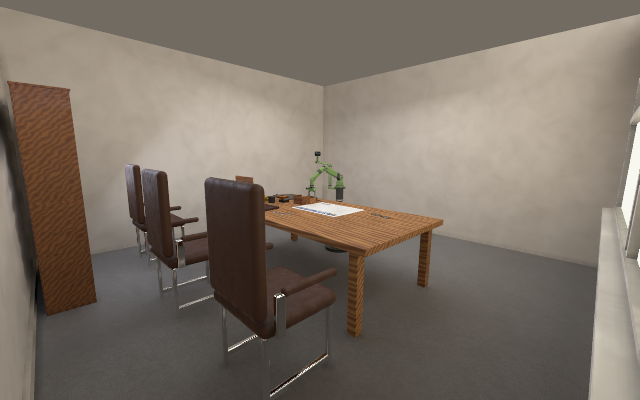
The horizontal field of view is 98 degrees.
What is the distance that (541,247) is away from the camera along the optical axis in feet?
13.076

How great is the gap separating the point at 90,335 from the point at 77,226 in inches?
37.83

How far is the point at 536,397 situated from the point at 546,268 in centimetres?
250.5

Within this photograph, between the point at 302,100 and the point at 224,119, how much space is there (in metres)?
1.948

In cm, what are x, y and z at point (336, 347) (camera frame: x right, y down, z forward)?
(12.3, 110.0, 207.4)

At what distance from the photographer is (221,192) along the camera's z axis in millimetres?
1508

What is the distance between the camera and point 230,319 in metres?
2.412

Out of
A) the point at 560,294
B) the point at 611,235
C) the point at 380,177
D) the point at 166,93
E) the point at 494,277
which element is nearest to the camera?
the point at 611,235

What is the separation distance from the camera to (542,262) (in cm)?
375.7

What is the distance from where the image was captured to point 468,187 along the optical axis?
180.68 inches

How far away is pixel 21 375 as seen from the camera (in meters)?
1.575

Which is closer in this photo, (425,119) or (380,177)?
(425,119)

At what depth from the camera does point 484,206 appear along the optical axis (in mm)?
4451

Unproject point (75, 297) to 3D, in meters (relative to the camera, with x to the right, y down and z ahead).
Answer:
(-2.243, 0.894, 2.551)

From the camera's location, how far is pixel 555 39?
364.1cm

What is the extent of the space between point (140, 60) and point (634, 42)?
20.513ft

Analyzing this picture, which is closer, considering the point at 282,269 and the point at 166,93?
the point at 282,269

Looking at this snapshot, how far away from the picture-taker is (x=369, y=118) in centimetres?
580.9

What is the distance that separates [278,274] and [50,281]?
2090 millimetres

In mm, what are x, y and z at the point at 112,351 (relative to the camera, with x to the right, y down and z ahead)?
(-1501, 1096, 2013)

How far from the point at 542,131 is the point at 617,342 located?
154.10 inches

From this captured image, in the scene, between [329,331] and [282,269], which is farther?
[282,269]

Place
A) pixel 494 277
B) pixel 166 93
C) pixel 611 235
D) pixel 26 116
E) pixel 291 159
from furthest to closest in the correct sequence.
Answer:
pixel 291 159, pixel 166 93, pixel 494 277, pixel 26 116, pixel 611 235
